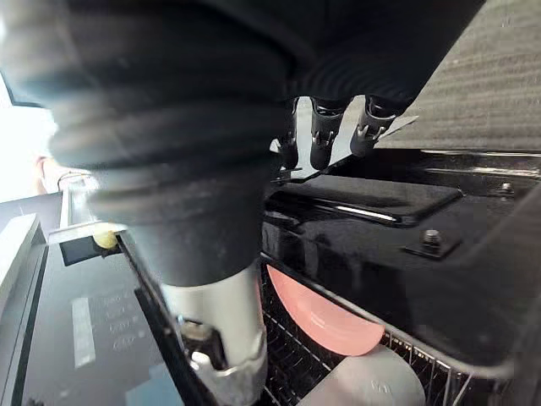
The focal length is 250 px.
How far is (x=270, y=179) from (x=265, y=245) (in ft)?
0.152

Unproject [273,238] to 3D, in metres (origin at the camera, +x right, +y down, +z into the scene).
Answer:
(0.004, 0.011, 0.115)

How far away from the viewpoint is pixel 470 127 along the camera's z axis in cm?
56.7

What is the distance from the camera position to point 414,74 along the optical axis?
0.090m

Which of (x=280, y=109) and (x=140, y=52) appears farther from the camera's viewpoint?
(x=280, y=109)

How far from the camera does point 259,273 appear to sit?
0.269 ft

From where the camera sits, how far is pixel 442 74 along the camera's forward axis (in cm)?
57.4

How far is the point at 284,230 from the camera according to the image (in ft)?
0.389

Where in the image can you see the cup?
[365, 386]

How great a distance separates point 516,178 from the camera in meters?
0.146

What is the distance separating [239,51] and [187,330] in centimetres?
7.5

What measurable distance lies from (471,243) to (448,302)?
0.037 meters

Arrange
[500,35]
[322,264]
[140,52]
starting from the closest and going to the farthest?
1. [140,52]
2. [322,264]
3. [500,35]

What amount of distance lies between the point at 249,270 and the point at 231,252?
10 millimetres

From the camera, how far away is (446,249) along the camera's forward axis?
0.099 metres

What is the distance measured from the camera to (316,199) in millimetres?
136

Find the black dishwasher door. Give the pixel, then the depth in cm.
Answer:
(372, 245), 9.9 cm

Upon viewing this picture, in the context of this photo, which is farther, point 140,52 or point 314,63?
point 314,63

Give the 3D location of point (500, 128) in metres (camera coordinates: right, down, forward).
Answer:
(0.497, -0.178, 0.533)
